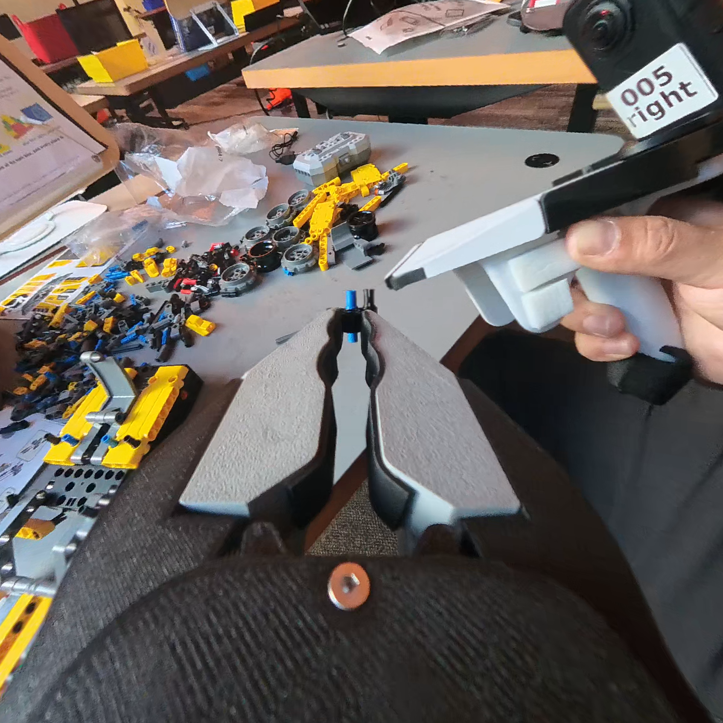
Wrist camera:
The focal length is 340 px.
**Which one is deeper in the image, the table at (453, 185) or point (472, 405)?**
the table at (453, 185)

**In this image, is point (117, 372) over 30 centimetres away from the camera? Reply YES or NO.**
NO

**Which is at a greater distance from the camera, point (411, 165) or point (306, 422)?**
point (411, 165)

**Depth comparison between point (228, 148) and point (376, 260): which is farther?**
point (228, 148)

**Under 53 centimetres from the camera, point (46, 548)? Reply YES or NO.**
YES

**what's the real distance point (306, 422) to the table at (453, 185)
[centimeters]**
39.6 centimetres

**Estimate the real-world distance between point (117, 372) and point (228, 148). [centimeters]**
52.8 centimetres

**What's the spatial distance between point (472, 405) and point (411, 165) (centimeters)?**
44.5 centimetres

